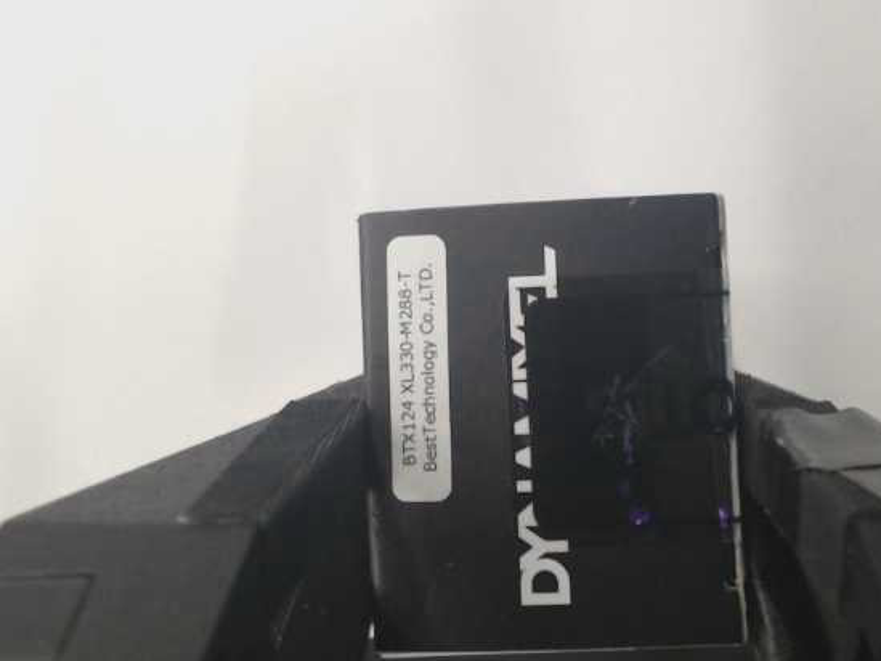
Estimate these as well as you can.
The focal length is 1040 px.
Set the gripper width for the box located at 554,506: how wide is it? Report lengths in centimeters. Answer in JSON. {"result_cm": 4.5}
